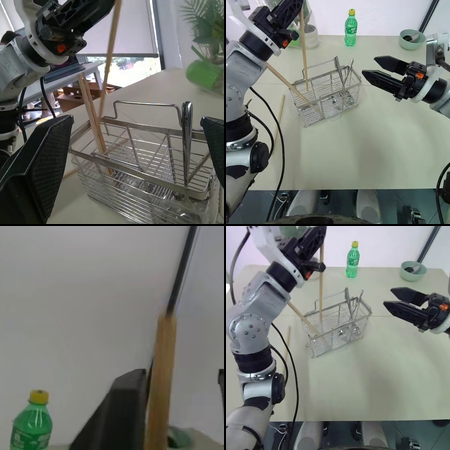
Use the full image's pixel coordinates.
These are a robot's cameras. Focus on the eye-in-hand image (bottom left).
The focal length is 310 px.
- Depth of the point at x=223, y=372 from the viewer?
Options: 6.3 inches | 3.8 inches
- 3.8 inches
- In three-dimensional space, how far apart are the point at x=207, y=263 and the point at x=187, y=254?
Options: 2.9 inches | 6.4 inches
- 2.9 inches
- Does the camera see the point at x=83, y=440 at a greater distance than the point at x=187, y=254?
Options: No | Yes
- No
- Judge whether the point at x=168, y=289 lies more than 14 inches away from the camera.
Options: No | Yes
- Yes
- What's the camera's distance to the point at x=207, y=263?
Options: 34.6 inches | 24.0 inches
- 34.6 inches
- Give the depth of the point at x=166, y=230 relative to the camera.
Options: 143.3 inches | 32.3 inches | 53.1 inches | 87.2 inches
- 32.3 inches
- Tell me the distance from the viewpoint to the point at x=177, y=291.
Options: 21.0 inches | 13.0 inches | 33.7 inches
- 33.7 inches
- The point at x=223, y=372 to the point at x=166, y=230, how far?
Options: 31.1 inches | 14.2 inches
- 31.1 inches
